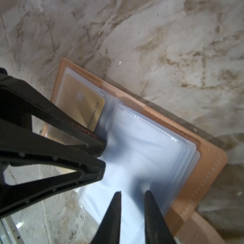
> The point at column 61, row 208 vs the point at column 131, row 100: how much deeper into the scene is the first?
About 0.053 m.
> How much deeper does the point at column 37, row 229 sit in the image than the point at column 221, row 42?
0.114 m behind.
> Estimate the distance between the camera and the point at column 229, row 43.
I'd estimate 0.073 m.
> Along the viewing direction, how far away is the point at column 239, row 230?
I'd estimate 0.073 m.
> Can you tell how far the point at column 181, row 26 is from the camera?
Maybe 0.088 m.
> Estimate the real-world distance between the point at column 229, row 43 and the point at column 61, row 208.
That's roughly 0.206 m.
> How far does the point at column 239, row 230 sit from the point at column 181, row 26?
Close to 0.121 m.
> Distance, the point at column 37, row 229 to the point at column 221, row 42?
Somewhere around 0.269 m.
